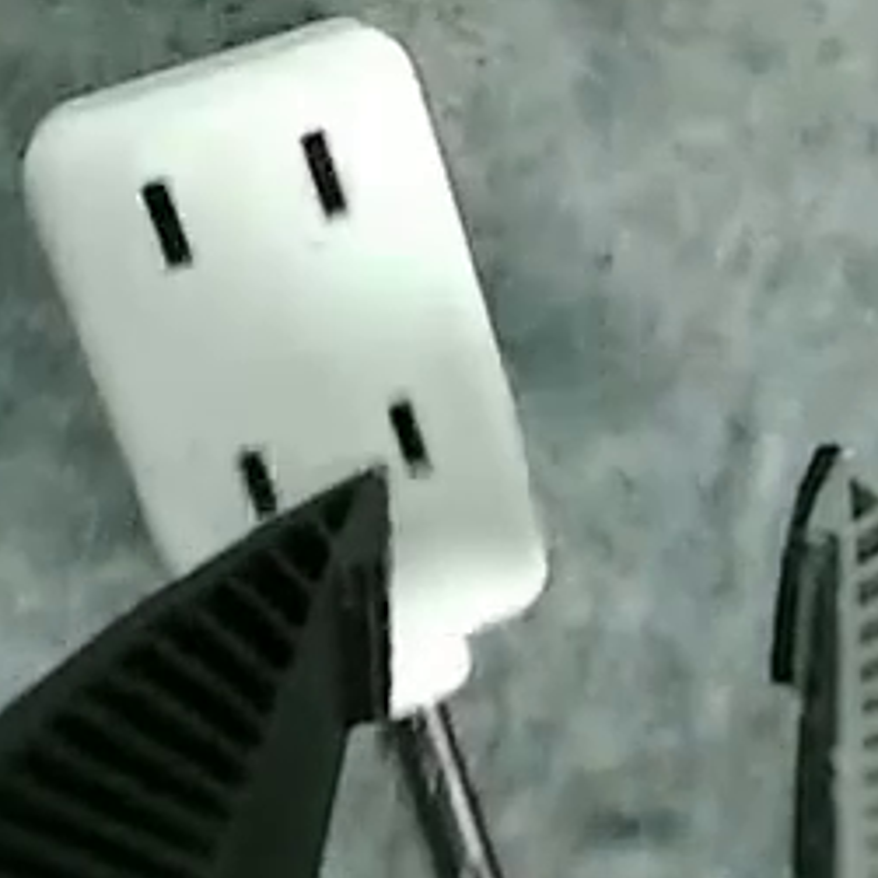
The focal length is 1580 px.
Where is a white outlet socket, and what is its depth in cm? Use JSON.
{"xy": [285, 316], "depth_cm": 12.7}
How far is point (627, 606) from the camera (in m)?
0.143
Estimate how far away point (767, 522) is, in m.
0.144
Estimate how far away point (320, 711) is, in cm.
11.4
